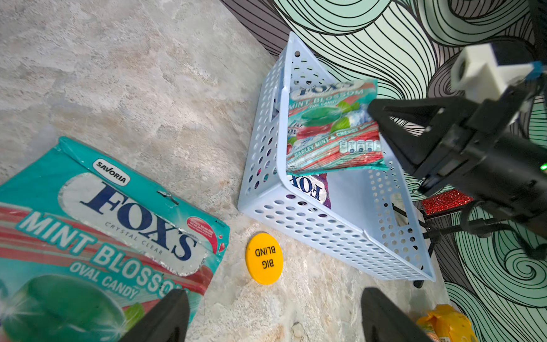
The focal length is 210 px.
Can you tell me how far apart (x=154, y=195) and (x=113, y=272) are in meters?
0.058

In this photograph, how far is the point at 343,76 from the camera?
19.29 inches

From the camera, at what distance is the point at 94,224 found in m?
0.129

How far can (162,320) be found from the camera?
0.073 meters

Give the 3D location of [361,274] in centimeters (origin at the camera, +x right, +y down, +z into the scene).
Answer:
(14.8, 16.2, 34.5)

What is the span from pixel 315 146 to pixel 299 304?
17.0 cm

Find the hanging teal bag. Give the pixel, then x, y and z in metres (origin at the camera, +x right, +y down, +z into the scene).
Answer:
[331, 127], at (0.068, -0.046, 0.245)

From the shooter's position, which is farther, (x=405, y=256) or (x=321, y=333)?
(x=405, y=256)

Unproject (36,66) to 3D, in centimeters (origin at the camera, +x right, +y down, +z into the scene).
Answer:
(-17.5, -7.3, 15.8)

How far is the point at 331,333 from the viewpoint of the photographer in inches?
9.83

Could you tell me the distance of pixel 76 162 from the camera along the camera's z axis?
14.3 centimetres

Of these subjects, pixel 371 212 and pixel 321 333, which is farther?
pixel 371 212

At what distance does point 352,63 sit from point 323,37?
0.277ft

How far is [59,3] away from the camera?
18.9 cm

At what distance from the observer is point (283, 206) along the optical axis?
0.664ft

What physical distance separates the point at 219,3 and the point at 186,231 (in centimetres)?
37.7

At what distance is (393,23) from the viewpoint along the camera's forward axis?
0.411 metres

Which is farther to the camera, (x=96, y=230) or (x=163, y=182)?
(x=163, y=182)
